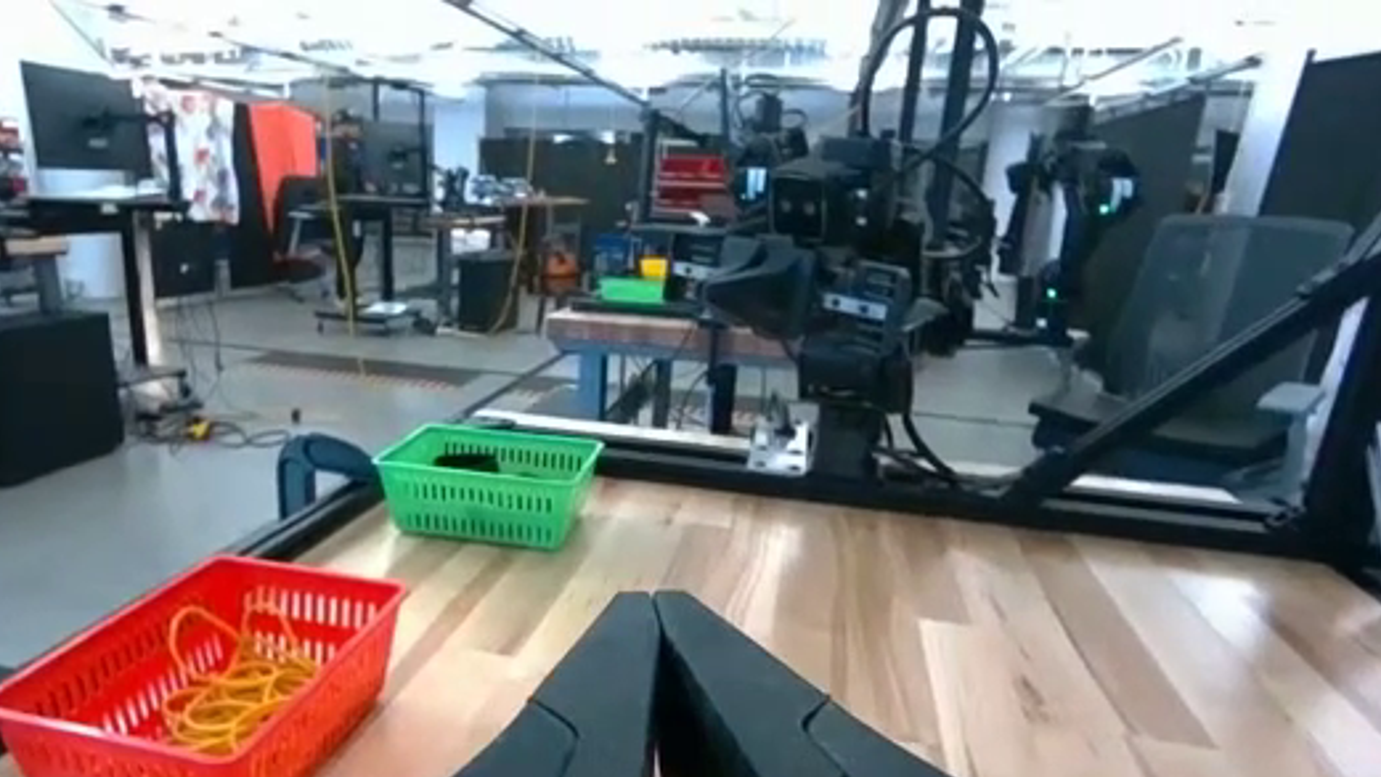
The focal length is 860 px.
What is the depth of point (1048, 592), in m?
0.582
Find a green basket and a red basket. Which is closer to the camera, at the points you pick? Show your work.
Green basket: at (512, 507), depth ≈ 60.8 cm
Red basket: at (107, 741), depth ≈ 30.2 cm
Compare the depths: 30.2 < 60.8
Answer: red basket
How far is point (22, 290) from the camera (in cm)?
349.6
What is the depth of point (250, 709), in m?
0.384
